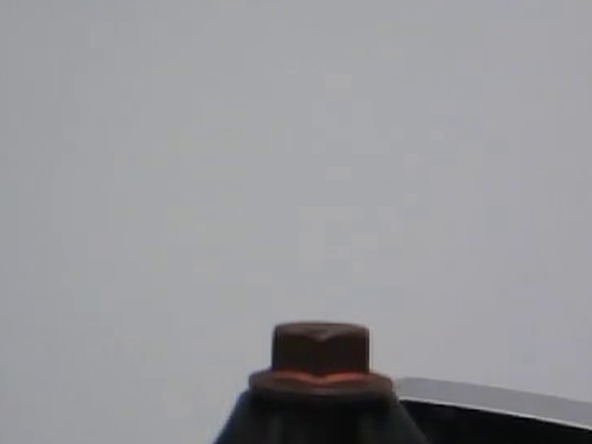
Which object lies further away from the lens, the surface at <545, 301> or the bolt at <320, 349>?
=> The surface at <545, 301> is the farther one.
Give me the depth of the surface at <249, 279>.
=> Estimated at 573 mm.
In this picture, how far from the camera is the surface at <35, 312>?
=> Depth: 612 mm.
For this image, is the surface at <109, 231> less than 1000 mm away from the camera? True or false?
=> True
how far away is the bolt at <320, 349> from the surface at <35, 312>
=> roughly 544 mm
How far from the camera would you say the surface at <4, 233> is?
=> Roughly 617 mm.
